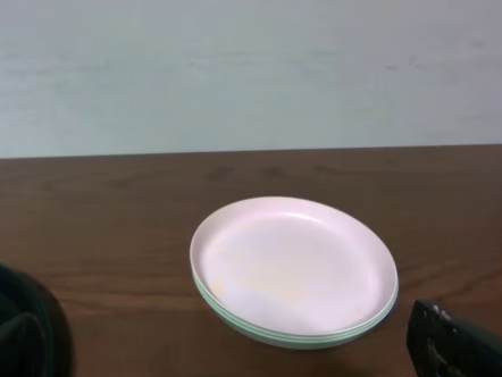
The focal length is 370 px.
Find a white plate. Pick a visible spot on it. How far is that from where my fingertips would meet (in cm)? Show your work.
Where the fingertips would meet: at (214, 338), depth ≈ 9.5 cm
White plate: at (292, 262), depth ≈ 35.9 cm
Ahead = object depth - fingertip depth = 35.9 - 9.5 = 26.4 cm
Right of the fingertips ≈ 7.6 cm
Down from the fingertips ≈ 2.4 cm
Straight-line distance = sqrt(ahead^2 + right^2 + down^2) = sqrt(26.4^2 + 7.6^2 + 2.4^2) = 27.6 cm
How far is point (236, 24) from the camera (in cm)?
51.8
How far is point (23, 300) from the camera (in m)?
0.319
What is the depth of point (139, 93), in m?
0.562
